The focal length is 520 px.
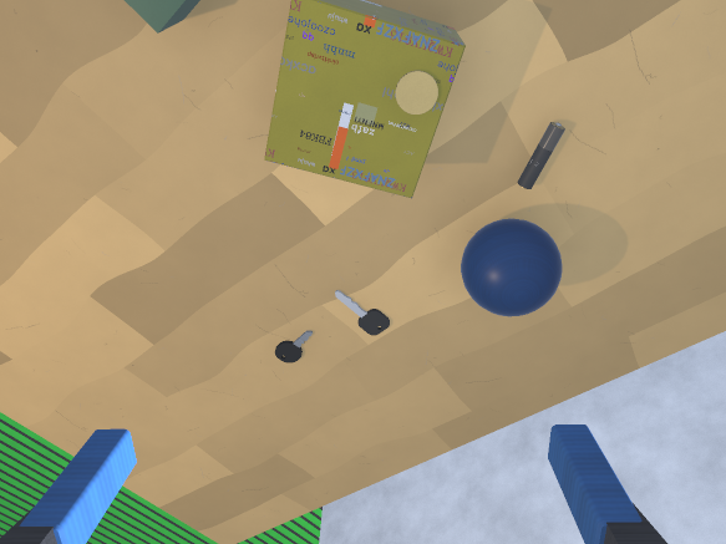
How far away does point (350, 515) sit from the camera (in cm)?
78.0

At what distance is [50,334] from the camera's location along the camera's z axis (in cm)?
44.5

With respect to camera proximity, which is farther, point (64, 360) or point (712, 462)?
point (712, 462)

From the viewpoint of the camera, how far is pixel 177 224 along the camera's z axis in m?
0.383

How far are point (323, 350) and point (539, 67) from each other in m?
0.271

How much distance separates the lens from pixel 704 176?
350mm

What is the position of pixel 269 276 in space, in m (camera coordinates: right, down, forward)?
(-0.072, 0.004, 0.406)

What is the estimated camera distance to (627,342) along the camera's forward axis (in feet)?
1.424

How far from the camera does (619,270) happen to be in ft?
1.293

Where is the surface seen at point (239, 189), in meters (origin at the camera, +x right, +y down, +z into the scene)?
(-0.085, -0.057, 0.366)

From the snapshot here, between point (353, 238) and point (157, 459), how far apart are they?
33.2 centimetres

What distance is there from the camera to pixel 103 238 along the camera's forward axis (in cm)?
39.1

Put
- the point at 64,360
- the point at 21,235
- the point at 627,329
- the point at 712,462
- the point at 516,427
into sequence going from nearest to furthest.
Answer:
1. the point at 21,235
2. the point at 627,329
3. the point at 64,360
4. the point at 712,462
5. the point at 516,427

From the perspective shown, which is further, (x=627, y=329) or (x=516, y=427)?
(x=516, y=427)

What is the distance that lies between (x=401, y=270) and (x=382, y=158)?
0.124 m

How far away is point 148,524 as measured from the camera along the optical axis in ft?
7.191

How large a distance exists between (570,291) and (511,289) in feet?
0.350
